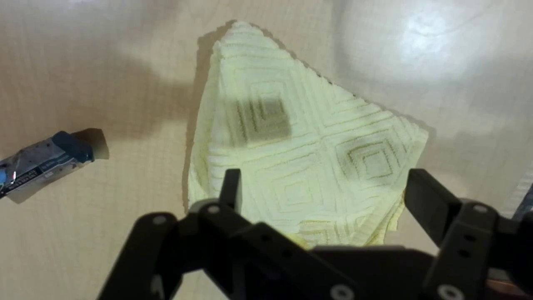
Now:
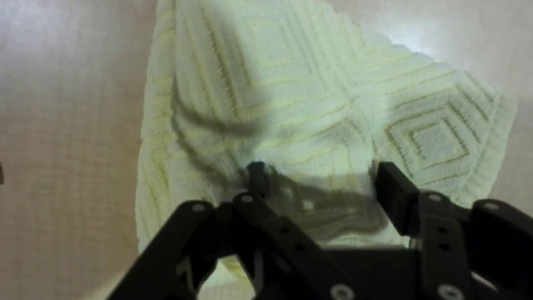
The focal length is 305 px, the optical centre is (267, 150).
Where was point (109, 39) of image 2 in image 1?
[176, 78]
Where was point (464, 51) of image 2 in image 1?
[409, 97]
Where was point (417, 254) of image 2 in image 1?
on the gripper
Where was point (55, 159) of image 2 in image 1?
[140, 147]
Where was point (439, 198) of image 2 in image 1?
on the gripper
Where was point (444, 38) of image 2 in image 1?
[395, 88]
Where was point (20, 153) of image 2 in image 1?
[119, 142]
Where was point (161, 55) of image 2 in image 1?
[210, 99]
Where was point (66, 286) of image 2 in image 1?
hidden
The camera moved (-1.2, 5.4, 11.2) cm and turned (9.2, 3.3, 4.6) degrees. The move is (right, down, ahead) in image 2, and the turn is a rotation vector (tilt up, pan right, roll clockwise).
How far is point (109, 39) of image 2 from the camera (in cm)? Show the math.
Same point in image 1: (176, 78)
Lens distortion: small
With the camera's turn undone = (176, 78) rotated by (-9.2, -3.3, -4.6) degrees = (155, 135)
Disparity in y = 135 − 39 = 96 px
Pixels from centre = 135 − 150 = -15 px
Depth = (focal length × move down − pixels from centre × move ahead) / disparity = (305 × 5.4 − (-15) × 11.2) / 96 = (1647 − (-168)) / 96 = 1815 / 96 = 18.9 cm
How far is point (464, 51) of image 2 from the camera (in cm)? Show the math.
Same point in image 1: (409, 97)
Lens distortion: small
With the camera's turn undone = (409, 97) rotated by (-9.2, -3.3, -4.6) degrees = (383, 137)
Disparity in y = 137 − 51 = 86 px
Pixels from centre = 137 − 150 = -13 px
Depth = (focal length × move down − pixels from centre × move ahead) / disparity = (305 × 5.4 − (-13) × 11.2) / 86 = (1647 − (-145.6)) / 86 = 1792.6 / 86 = 20.8 cm
